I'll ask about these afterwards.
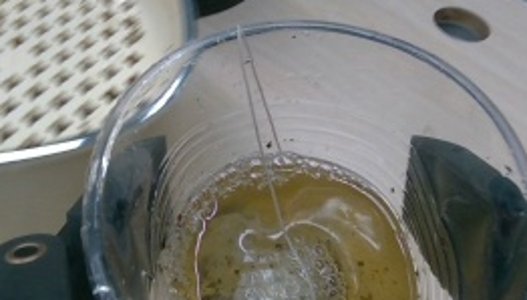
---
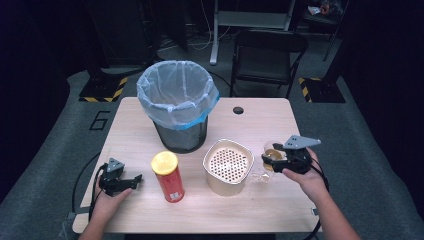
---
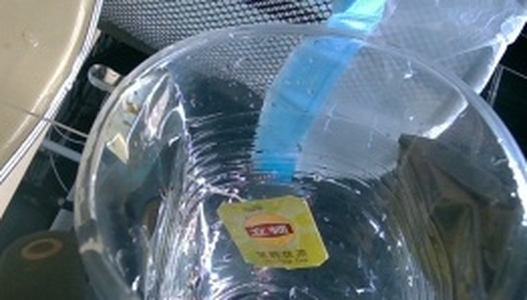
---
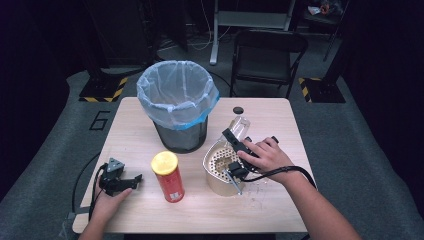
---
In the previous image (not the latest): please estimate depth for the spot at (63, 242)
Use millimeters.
71mm.
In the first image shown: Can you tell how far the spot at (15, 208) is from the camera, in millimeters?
Approximately 151mm.
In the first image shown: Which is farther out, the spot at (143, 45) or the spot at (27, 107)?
the spot at (143, 45)
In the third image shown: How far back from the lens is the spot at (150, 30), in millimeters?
I'd say 244mm.
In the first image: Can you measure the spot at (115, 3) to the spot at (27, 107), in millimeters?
Close to 69mm.
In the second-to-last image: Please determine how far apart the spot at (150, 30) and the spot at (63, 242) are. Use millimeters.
roughly 194mm
